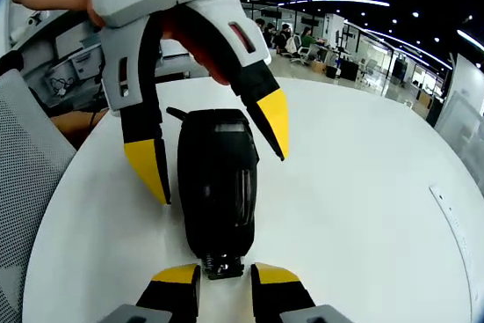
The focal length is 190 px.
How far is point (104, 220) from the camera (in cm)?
15.2
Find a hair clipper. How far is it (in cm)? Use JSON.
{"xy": [215, 181], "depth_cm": 10.1}
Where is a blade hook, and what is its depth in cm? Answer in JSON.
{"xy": [222, 265], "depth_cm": 11.3}
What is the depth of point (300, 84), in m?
0.422
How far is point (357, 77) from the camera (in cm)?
331.9
